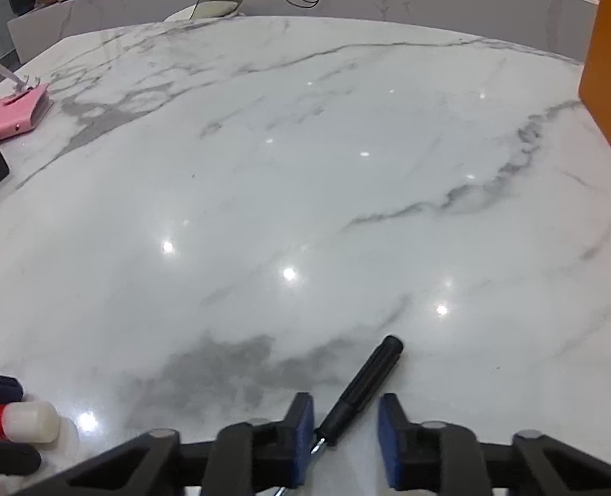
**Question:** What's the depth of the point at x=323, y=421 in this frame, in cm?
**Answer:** 16.1 cm.

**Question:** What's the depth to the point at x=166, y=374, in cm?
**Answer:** 18.4 cm.

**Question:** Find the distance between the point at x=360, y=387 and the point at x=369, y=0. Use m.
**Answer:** 1.502 m.

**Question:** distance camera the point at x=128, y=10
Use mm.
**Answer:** 1678 mm.

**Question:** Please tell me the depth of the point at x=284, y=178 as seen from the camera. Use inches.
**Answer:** 10.7 in.

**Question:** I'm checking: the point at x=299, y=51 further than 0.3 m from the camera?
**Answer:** Yes.

